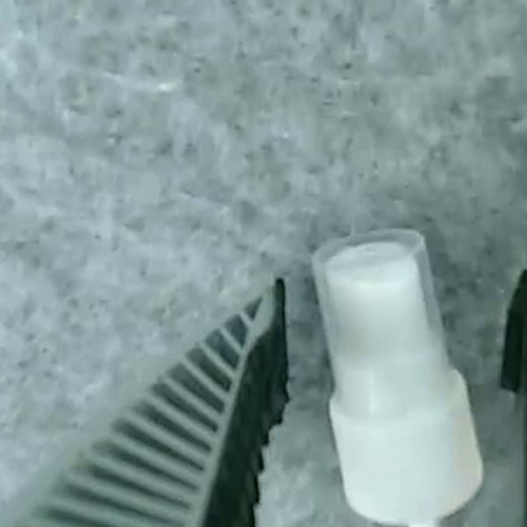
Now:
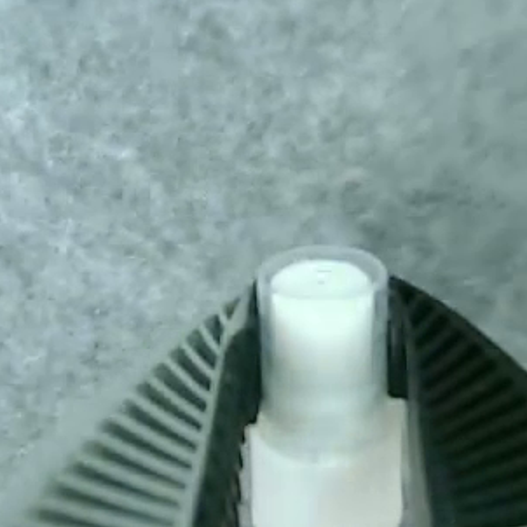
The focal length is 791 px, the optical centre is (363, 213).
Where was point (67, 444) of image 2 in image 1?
on the gripper
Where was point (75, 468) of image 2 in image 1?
on the gripper
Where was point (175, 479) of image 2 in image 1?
on the gripper
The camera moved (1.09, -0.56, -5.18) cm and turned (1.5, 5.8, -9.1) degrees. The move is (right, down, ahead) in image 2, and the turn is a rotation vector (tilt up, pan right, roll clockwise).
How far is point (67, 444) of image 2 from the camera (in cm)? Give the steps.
In image 1: it moves with the camera, so can't triangulate
Estimated depth ≈ 9.3 cm
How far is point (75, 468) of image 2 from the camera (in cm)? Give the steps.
In image 1: it moves with the camera, so can't triangulate
Estimated depth ≈ 8.9 cm
